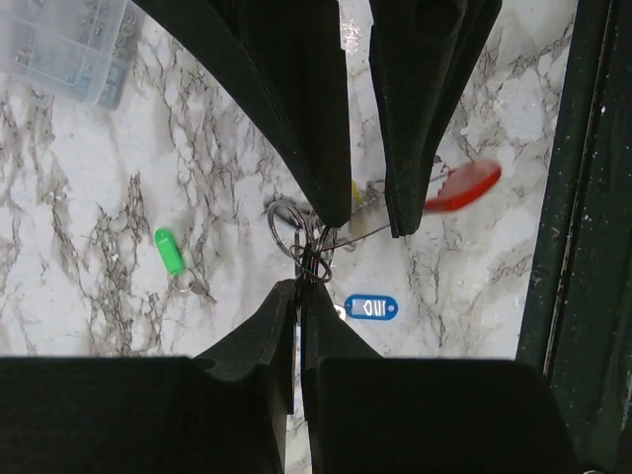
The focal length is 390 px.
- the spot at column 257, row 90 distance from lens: 10 cm.
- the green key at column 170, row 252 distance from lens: 38 cm.
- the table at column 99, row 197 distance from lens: 39 cm.
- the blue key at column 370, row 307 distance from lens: 36 cm.
